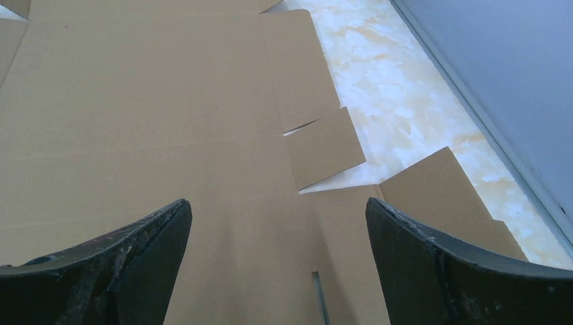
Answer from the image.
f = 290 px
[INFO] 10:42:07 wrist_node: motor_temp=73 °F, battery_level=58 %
1. nearer the camera? the surface at (197, 157) or the surface at (185, 206)
Tell me briefly.
The surface at (185, 206).
2. Work out how far the surface at (120, 245) is from the camera's viewpoint. Tell me briefly.
8.6 cm from the camera.
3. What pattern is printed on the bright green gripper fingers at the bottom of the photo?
The fingers are black, not green.
4. Depth of the cardboard at pixel (169, 116) from the viewer? Tell me briefly.
Maybe 26.6 cm.
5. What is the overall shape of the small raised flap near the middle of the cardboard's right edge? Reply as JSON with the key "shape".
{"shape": "four-sided"}
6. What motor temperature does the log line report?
The log line reports a motor temperature of 73 °F.
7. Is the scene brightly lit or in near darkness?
Brightly lit
